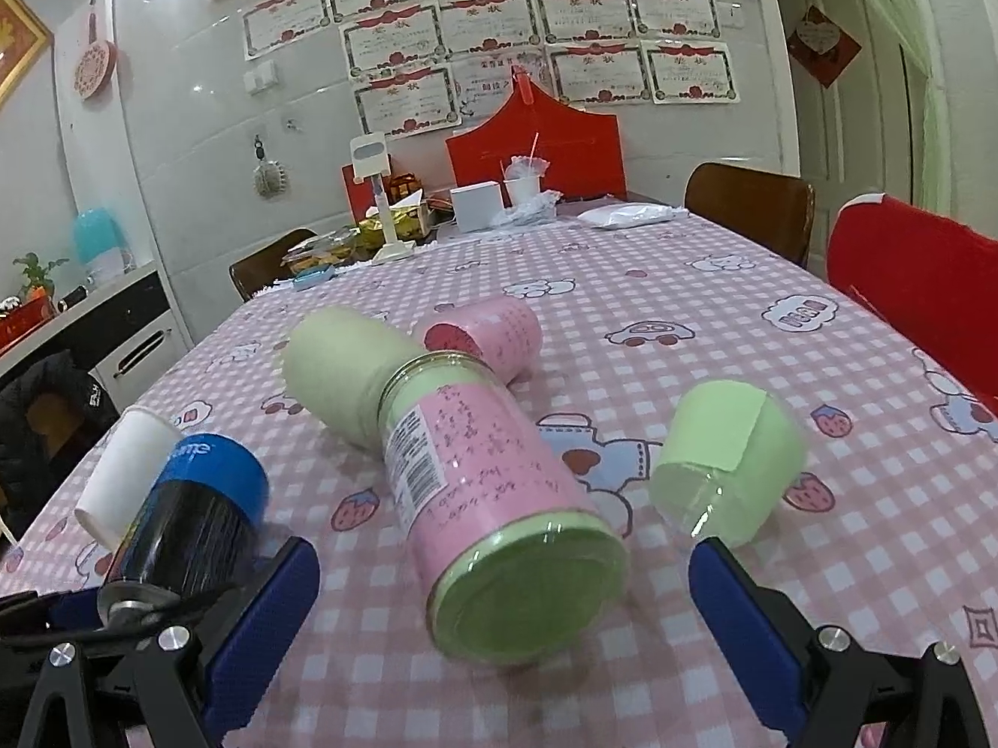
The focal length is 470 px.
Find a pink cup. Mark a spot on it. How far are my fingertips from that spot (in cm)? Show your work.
Where the fingertips would meet: pixel (505, 542), depth ≈ 12.9 cm
Pink cup: pixel (486, 336), depth ≈ 28.3 cm
Forward = object depth - fingertip depth = 28.3 - 12.9 = 15.4 cm
Right of the fingertips ≈ -1.0 cm
Down from the fingertips ≈ -8.4 cm
Total distance = sqrt(forward^2 + right^2 + down^2) = sqrt(15.4^2 + (-1.0)^2 + (-8.4)^2) = 17.6 cm
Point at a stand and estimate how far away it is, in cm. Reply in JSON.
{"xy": [385, 209], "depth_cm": 76.3}
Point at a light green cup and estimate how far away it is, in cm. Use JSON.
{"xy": [727, 472], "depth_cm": 14.4}
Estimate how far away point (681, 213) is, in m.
0.707
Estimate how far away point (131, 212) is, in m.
1.108
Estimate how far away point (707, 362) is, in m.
0.301
